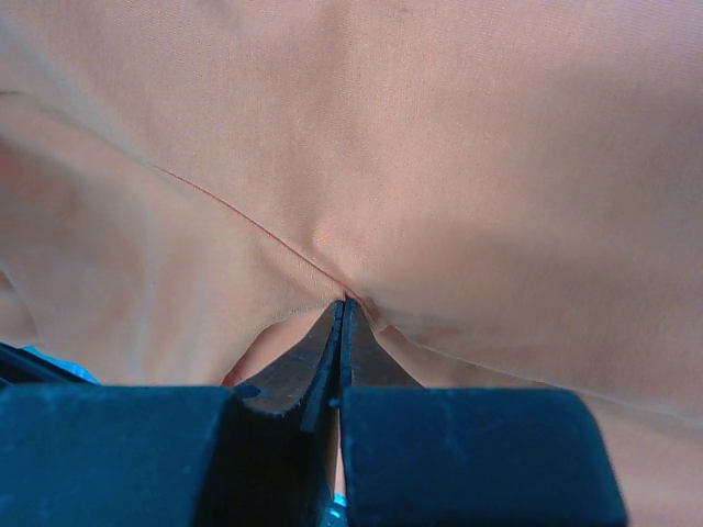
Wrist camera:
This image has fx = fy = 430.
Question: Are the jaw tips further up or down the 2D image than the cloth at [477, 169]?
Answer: In the 2D image, the jaw tips appear further down.

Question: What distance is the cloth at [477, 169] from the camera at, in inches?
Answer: Approximately 5 in.

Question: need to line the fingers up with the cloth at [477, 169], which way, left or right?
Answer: The cloth at [477, 169]? right.

